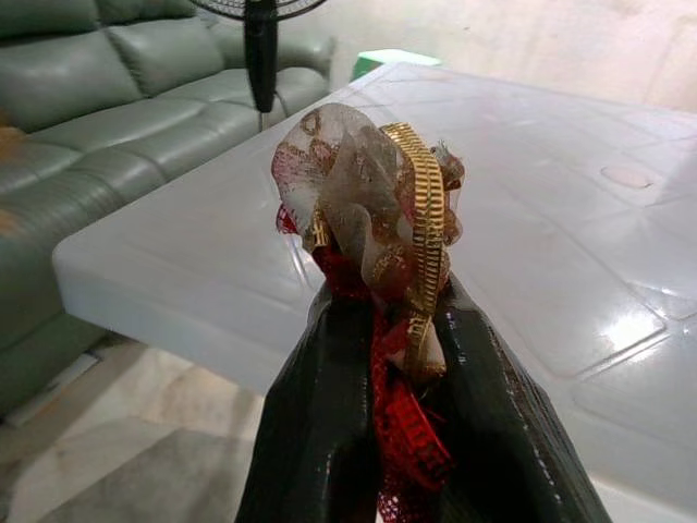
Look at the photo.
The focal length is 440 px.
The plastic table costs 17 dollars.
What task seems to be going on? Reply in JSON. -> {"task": "holding up a bundle of decorative fabric and trim near a table"}
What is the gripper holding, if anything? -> It is holding a bunch of sheer, red and gold decorative fabric.
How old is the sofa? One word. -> Unknown
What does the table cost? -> 17 dollars
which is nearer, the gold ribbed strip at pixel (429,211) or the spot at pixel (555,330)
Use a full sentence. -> Measured from the camera, the closer of the gold ribbed strip at pixel (429,211) and the spot at pixel (555,330) is the gold ribbed strip at pixel (429,211).
